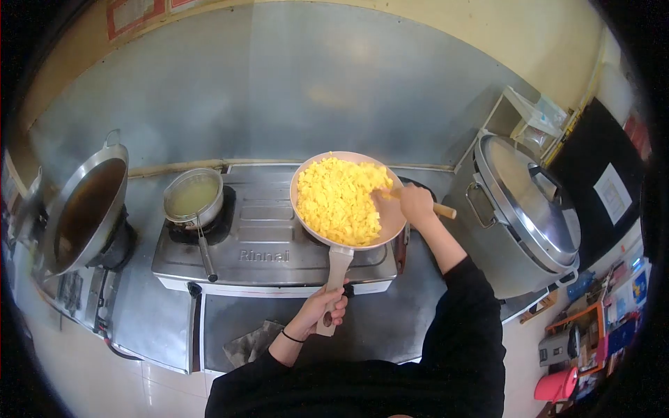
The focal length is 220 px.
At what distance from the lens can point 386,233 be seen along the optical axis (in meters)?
0.539

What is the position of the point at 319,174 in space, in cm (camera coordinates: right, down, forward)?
(-2.6, -8.9, 57.1)

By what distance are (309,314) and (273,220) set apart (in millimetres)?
321

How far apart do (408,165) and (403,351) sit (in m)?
0.783

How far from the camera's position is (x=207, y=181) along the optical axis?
0.571 m

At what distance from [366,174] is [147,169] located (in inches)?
39.47

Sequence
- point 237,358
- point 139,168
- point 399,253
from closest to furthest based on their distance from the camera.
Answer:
point 237,358
point 399,253
point 139,168

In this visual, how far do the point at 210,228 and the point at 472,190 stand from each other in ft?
2.274

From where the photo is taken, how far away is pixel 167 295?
495 millimetres

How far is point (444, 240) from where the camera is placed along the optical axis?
1.189 ft

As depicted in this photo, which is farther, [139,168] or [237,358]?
[139,168]

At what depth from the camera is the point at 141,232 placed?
61.5cm

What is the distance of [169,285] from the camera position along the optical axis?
46.9 cm

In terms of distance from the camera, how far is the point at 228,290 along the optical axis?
20.01 inches

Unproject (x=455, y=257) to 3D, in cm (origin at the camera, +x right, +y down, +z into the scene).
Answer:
(23.1, 9.2, 33.8)

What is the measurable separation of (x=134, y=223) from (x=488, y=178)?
1.217 m

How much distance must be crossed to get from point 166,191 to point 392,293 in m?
0.736

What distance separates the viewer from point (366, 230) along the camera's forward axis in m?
0.537

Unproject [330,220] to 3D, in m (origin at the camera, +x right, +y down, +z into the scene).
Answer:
(0.001, 0.032, 0.513)

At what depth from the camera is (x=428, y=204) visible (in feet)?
1.324

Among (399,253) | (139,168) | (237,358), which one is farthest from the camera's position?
(139,168)
